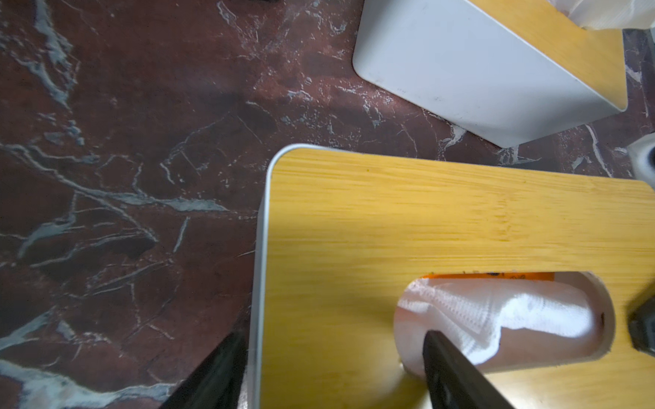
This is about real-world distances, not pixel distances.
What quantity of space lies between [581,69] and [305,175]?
224 mm

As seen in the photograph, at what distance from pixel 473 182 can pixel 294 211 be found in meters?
0.080

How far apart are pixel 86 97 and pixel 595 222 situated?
0.292 meters

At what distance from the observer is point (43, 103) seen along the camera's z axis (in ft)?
0.485

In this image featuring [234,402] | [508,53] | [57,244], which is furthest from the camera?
[508,53]

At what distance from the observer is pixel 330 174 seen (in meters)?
0.096

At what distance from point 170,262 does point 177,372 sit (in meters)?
0.061

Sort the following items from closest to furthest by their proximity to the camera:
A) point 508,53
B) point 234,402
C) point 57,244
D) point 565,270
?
point 234,402, point 565,270, point 57,244, point 508,53

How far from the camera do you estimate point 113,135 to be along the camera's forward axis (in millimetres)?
157

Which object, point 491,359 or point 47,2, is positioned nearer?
point 491,359

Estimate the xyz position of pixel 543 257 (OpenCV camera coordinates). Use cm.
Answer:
(9.8, 2.2, 11.1)

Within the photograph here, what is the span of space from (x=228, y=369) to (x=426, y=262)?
7.8 centimetres

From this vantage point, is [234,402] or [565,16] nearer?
[234,402]

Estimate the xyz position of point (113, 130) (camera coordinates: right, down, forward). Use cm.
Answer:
(-13.3, -4.3, 15.7)

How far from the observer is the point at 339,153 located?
98mm

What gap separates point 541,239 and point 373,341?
3.54 inches

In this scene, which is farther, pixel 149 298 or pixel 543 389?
pixel 149 298

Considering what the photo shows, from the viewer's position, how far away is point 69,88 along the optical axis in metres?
0.153

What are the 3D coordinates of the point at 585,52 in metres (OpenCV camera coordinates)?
(0.194, -0.107, 0.180)

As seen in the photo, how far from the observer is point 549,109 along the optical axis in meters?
0.204

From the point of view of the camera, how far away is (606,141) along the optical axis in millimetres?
358

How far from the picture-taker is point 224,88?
183 mm

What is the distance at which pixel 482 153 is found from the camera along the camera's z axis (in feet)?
0.869
